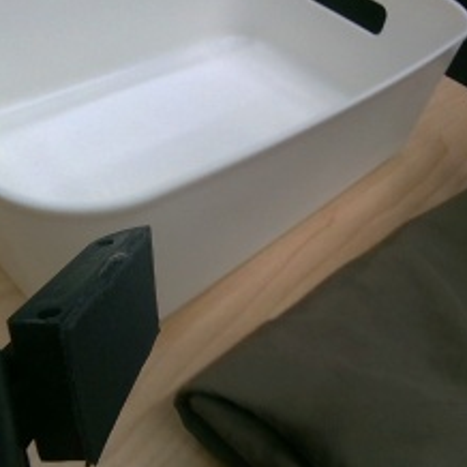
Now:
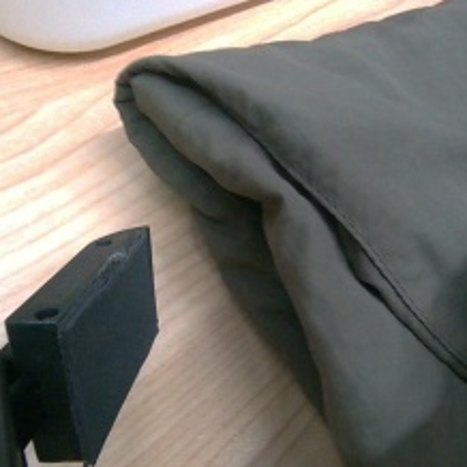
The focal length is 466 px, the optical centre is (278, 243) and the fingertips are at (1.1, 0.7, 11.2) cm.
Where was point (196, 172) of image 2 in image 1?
[239, 457]
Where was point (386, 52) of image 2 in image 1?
[352, 301]
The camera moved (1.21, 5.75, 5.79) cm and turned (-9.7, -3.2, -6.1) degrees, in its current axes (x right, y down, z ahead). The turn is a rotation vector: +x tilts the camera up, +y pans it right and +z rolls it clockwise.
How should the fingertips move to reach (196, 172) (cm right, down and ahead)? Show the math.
In image 1: (239, 457)
Lens distortion: small
Corrected for the turn = (239, 457) rotated by (9.7, 3.2, 6.1) degrees = (250, 363)
Shift in y = 363 - 172 = 191 px
Pixels from centre = 363 - 243 = 120 px
Depth = (focal length * move down - pixels from centre * move ahead) / shift = (466 * 5.75 - 120 * 5.79) / 191 = (2679.5 - 694.8) / 191 = 1984.7 / 191 = 10.4 cm
Right of the camera = (x - centre x) * depth / focal length = (196 - 278) * 10.4 / 466 = -1.8 cm
Down from the camera = (y - centre y) * depth / focal length = (172 - 243) * 10.4 / 466 = -1.6 cm
From the fingertips = (right, down, depth) - fingertips = (-1.8, -1.6, 10.4) - (1.1, 0.7, 11.2) = (-2.9, -2.3, -0.8) cm
Would closing now pinch that exact spot? no
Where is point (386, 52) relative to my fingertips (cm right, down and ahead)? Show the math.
In image 1: (352, 301)
Lens distortion: small
Corrected for the turn = (352, 301) rotated by (9.7, 3.2, 6.1) degrees = (376, 231)
Shift in y = 231 - 52 = 179 px
Pixels from centre = 231 - 243 = -12 px
Depth = (focal length * move down - pixels from centre * move ahead) / shift = (466 * 5.75 - (-12) * 5.79) / 179 = (2679.5 - (-69.48)) / 179 = 2748.98 / 179 = 15.4 cm
Right of the camera = (x - centre x) * depth / focal length = (386 - 278) * 15.4 / 466 = 3.6 cm
Down from the camera = (y - centre y) * depth / focal length = (52 - 243) * 15.4 / 466 = -6.3 cm
From the fingertips = (right, down, depth) - fingertips = (3.6, -6.3, 15.4) - (1.1, 0.7, 11.2) = (2.5, -7.0, 4.2) cm
Would closing now pinch that exact spot? no
